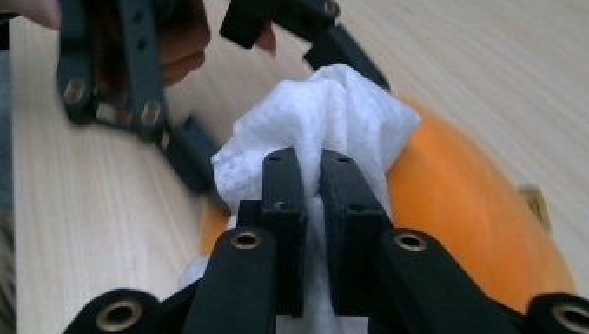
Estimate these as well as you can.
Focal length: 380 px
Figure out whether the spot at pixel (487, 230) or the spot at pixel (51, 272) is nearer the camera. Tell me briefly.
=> The spot at pixel (487, 230) sits closer.
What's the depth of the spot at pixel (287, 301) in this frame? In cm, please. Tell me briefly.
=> Its depth is about 7.6 centimetres.
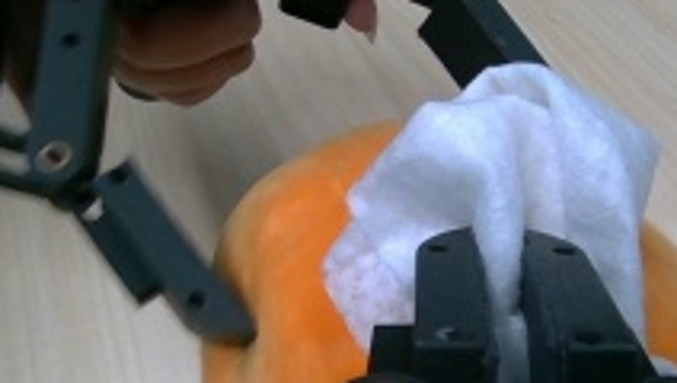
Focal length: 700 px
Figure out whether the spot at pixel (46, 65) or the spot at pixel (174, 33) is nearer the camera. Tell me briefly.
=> The spot at pixel (46, 65) sits closer.
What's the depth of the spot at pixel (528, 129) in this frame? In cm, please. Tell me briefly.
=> Its depth is about 12.0 centimetres.
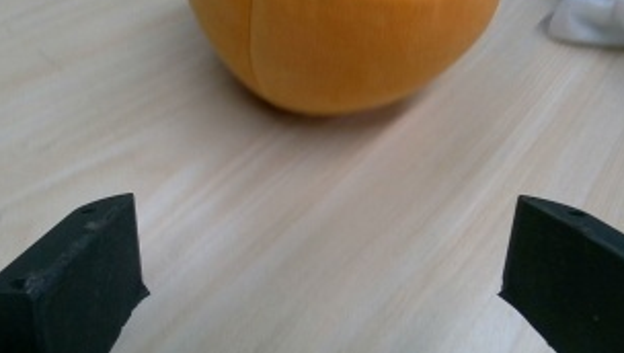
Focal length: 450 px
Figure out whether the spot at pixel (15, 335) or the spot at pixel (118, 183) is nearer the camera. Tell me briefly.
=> The spot at pixel (15, 335) sits closer.
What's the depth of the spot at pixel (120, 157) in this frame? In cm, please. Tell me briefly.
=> Its depth is about 16.9 centimetres.
